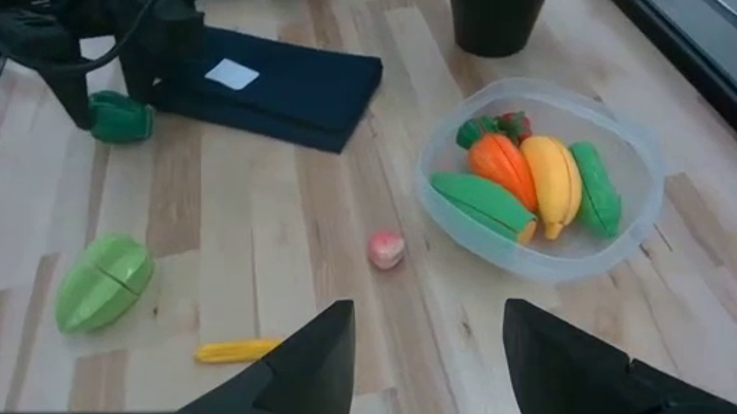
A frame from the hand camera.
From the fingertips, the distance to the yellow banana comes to 278 mm.
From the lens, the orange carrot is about 365 mm away.
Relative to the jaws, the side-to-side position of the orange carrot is 78 mm right.
